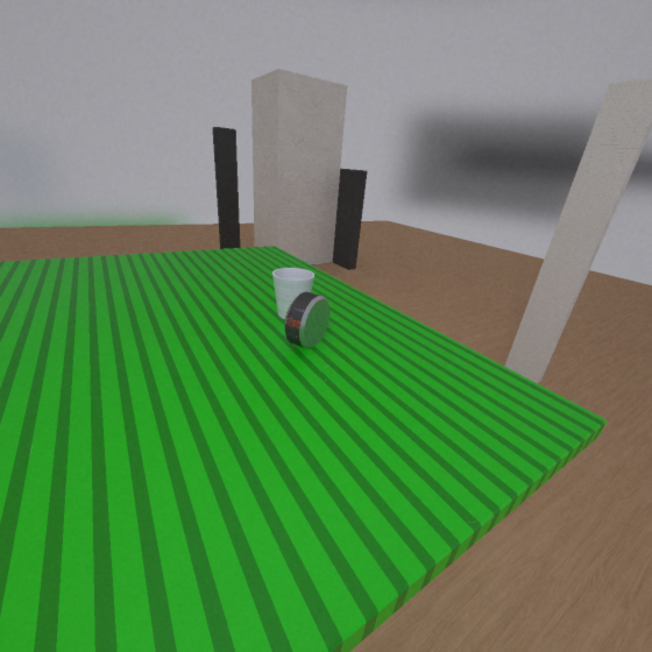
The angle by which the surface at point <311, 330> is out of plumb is 0°.
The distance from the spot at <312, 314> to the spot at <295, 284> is 4.2in.
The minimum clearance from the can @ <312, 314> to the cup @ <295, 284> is 1.8in.
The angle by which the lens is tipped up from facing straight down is 64°.
